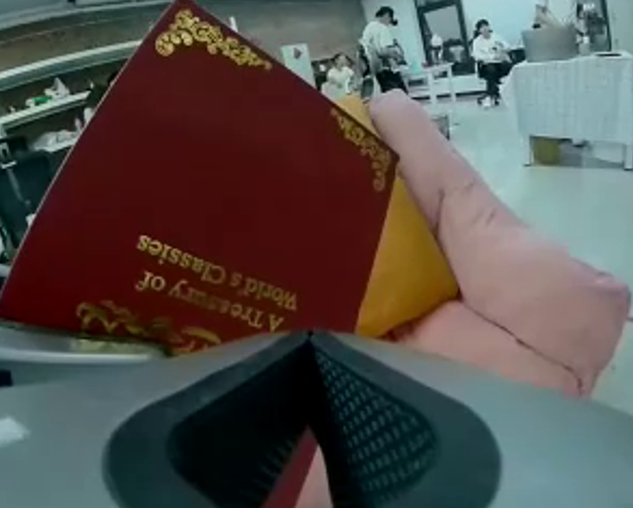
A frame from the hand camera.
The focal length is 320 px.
the depth at the pink seat at (521, 277), in centimeters?
roughly 49.9 centimeters
How far are the pink seat at (521, 277) and point (89, 135) from each other, in centimeters?
roughly 58.9 centimeters
Please tell me the depth of point (167, 262) as seen from the camera. Measure in centimeters.
roughly 13.1 centimeters
Depth to point (601, 182), please. Measure in centimeters.
roughly 166.0 centimeters
What distance separates point (96, 221) from point (346, 359), in centimeters?
roughly 10.5 centimeters
